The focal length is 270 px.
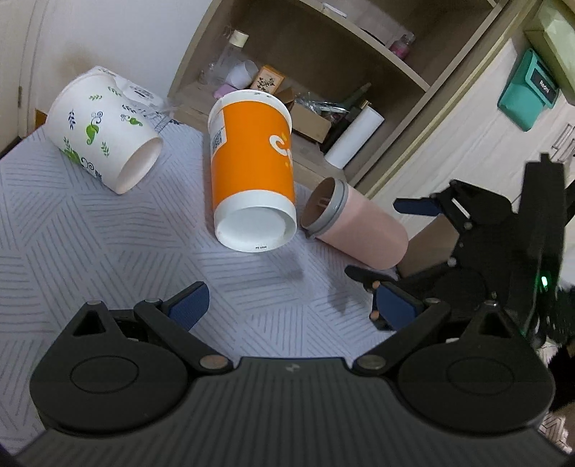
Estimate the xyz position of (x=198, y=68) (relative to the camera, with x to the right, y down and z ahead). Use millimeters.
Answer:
(-220, -366, 537)

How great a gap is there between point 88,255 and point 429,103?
2.087 ft

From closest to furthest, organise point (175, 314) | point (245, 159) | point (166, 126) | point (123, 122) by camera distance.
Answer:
point (175, 314)
point (123, 122)
point (245, 159)
point (166, 126)

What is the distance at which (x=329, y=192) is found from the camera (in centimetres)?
25.7

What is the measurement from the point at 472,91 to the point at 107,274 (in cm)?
63.4

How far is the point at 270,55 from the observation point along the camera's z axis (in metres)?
0.673

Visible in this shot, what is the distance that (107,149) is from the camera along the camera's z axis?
0.139m

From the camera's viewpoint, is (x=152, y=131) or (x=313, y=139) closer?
(x=152, y=131)

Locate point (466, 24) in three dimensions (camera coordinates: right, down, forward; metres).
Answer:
(0.417, -0.469, 0.399)

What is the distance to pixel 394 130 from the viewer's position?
0.556 metres

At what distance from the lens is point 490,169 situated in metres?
0.521

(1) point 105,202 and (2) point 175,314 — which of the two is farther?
(1) point 105,202

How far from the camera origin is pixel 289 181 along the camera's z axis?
0.202 meters

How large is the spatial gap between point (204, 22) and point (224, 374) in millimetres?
576

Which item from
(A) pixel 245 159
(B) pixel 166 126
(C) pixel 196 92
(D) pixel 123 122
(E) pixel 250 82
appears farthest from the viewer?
(E) pixel 250 82

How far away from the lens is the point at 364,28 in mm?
610

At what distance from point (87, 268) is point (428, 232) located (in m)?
0.347

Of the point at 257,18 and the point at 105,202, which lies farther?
the point at 257,18

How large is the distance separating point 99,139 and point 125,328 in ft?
0.413

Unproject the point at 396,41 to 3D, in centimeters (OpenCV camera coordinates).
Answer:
(31.3, -53.6, 61.8)

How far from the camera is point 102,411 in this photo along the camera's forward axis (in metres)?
0.035

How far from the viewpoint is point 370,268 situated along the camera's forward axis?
297 millimetres

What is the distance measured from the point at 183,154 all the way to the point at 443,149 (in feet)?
1.699
